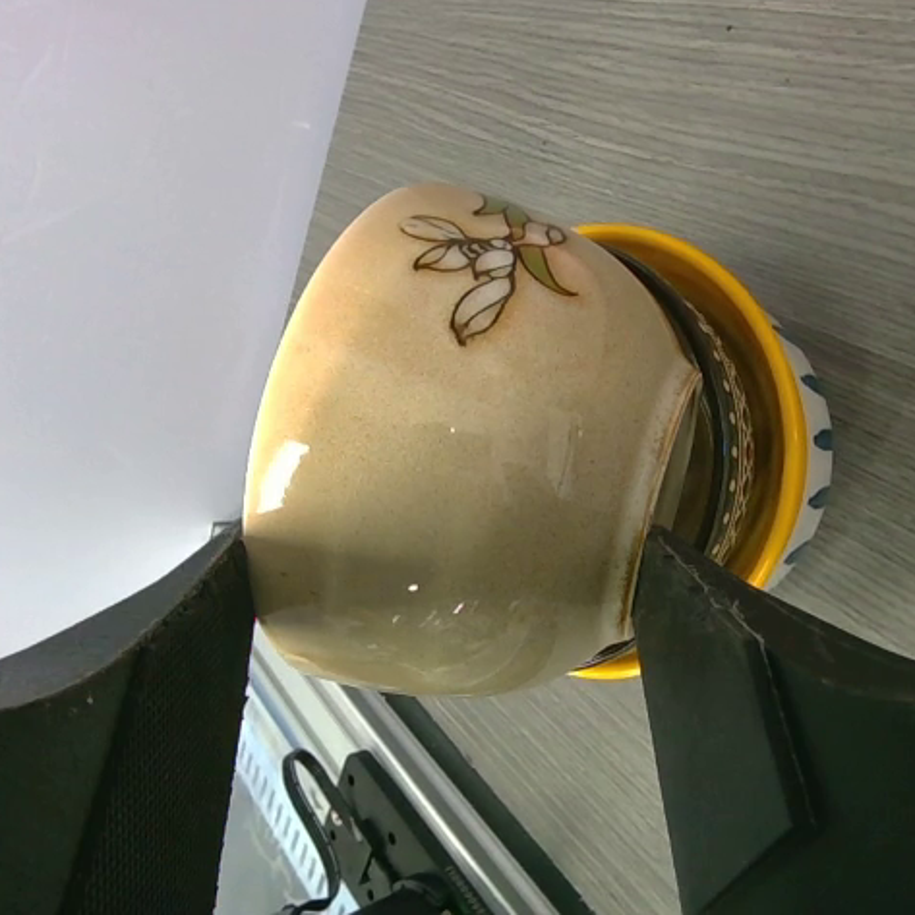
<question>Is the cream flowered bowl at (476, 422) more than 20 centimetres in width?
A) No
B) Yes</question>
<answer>A</answer>
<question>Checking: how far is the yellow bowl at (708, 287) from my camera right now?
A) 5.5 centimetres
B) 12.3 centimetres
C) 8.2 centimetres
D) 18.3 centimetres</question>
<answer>D</answer>
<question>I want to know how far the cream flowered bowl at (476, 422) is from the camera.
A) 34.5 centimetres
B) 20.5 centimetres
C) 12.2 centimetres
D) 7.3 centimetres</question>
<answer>C</answer>
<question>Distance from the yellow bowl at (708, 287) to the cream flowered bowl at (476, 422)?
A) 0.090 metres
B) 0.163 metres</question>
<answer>A</answer>
